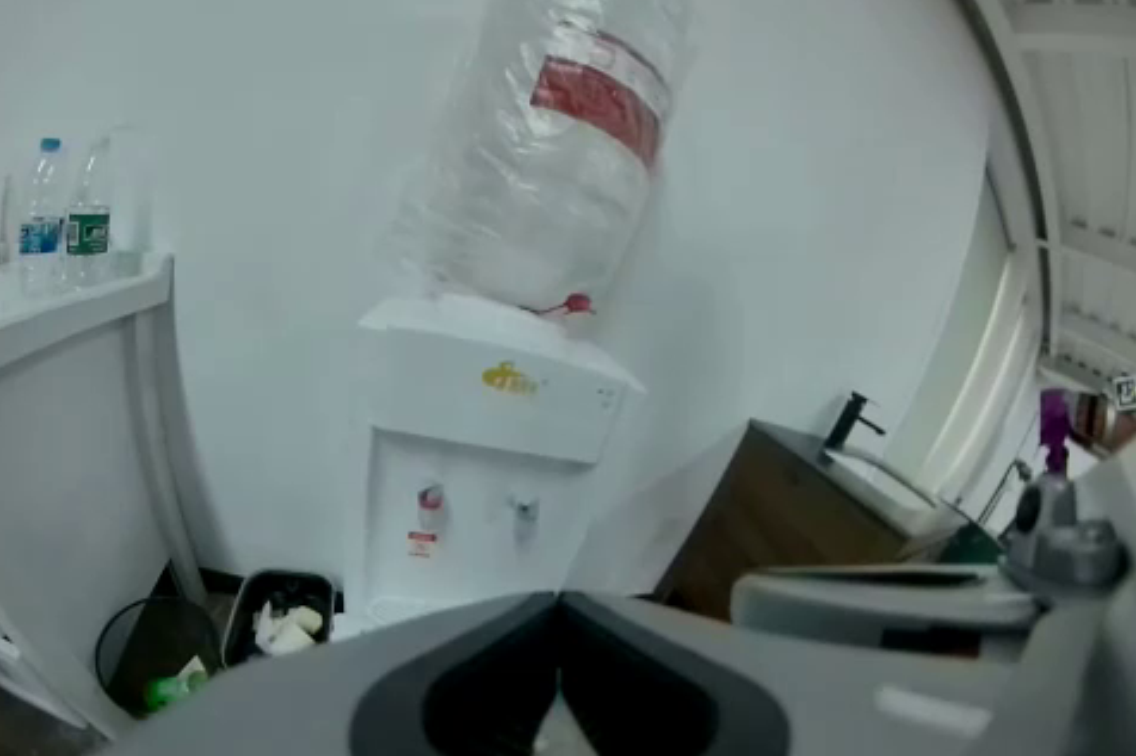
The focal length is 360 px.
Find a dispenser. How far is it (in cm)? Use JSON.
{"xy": [492, 463], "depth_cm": 38.9}
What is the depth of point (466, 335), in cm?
30.8
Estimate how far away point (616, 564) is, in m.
0.94
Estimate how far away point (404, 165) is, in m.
0.43
